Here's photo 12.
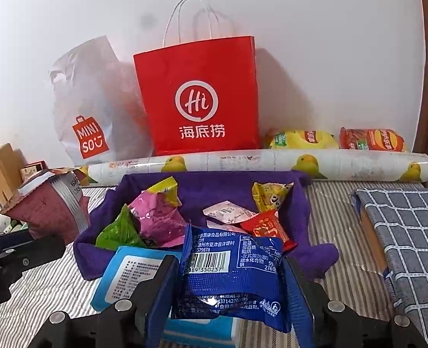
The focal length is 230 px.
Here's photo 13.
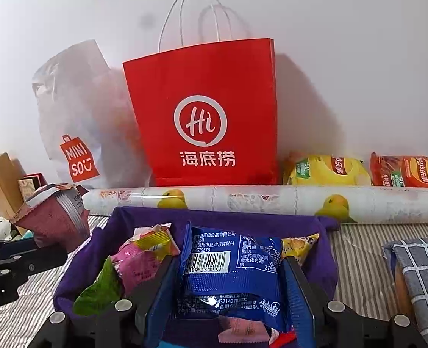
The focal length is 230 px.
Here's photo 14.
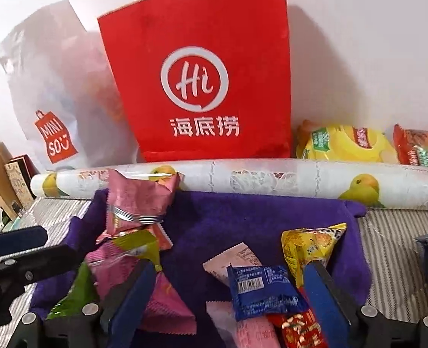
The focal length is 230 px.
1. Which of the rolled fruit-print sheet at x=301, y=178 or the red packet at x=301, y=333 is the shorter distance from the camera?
The red packet.
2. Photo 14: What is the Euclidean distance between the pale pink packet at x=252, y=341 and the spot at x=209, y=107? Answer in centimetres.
25.4 centimetres.
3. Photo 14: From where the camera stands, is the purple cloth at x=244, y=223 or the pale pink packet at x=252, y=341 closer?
The pale pink packet.
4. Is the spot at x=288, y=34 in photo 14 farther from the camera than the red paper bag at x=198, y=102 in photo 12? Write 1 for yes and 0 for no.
0
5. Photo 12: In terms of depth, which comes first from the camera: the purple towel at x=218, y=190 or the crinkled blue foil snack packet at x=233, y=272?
The crinkled blue foil snack packet.
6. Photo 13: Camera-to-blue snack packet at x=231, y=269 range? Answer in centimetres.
9.8 centimetres.
